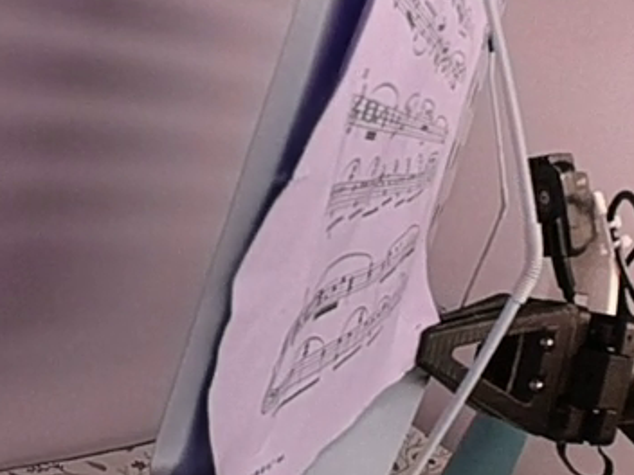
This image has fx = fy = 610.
Q: Figure out whether pixel x=573, y=117 or pixel x=85, y=159 is nearer the camera.
A: That's pixel x=85, y=159.
Q: Which is nearer to us in this shot, pixel x=523, y=405 or pixel x=388, y=317?
A: Pixel x=388, y=317 sits closer.
Q: closer one? pixel x=478, y=396 / pixel x=126, y=398
A: pixel x=478, y=396
Q: How far is pixel x=523, y=405 to pixel x=478, y=396?
A: Best guess: 2.6 centimetres.
Q: Give me the depth of pixel x=213, y=60.
A: Roughly 65.9 centimetres from the viewpoint.
